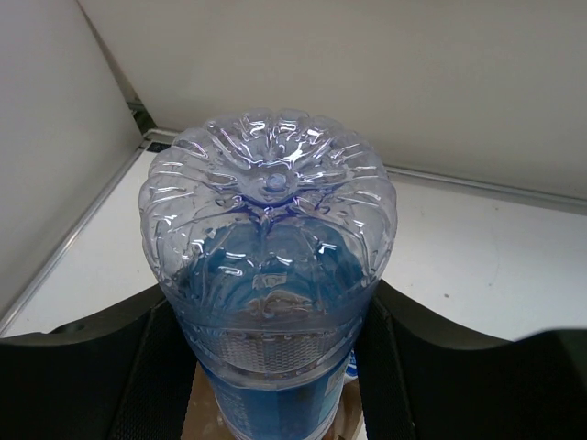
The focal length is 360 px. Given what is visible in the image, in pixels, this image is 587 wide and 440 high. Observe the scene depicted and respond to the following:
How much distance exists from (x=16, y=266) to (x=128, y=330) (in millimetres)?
828

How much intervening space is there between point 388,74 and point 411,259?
31.2 centimetres

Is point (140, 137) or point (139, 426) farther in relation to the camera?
point (140, 137)

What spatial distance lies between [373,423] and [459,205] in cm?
65.2

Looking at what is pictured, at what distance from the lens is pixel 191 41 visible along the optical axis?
66.7 cm

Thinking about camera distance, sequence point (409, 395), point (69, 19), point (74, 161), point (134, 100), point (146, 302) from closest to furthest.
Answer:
point (409, 395) < point (146, 302) < point (69, 19) < point (74, 161) < point (134, 100)

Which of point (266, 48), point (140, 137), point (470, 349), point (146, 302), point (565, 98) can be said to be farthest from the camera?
point (140, 137)

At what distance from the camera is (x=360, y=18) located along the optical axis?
0.529 meters

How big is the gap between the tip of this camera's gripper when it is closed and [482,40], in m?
0.519

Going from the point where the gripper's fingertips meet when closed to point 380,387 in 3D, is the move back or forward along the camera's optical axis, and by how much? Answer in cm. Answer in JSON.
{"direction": "back", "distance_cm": 6.4}

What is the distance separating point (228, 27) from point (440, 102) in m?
0.383

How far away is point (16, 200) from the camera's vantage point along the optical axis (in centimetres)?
67.7

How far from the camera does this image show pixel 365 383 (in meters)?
0.103

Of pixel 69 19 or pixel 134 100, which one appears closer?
pixel 69 19

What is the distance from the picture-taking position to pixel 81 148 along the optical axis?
782 millimetres

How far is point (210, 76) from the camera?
719 millimetres

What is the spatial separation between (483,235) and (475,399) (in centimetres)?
65.8

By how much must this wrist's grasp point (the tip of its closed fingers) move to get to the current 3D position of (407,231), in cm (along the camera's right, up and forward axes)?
(21.3, 0.6, 50.2)

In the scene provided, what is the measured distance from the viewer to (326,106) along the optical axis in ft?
2.240

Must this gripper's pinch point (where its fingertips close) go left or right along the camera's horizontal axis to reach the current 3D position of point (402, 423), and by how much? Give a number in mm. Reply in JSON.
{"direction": "right", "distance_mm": 29}

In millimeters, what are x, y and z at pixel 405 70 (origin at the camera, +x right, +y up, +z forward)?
(179, 249, 570)

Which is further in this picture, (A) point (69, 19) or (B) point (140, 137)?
(B) point (140, 137)

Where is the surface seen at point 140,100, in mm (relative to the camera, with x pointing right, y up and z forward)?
(-374, 306, 871)

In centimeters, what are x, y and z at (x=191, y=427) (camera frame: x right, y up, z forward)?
(-10.2, -20.0, 35.2)

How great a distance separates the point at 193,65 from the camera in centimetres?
71.3

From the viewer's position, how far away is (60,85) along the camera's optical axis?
69.8cm

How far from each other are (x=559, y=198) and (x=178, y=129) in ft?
2.751
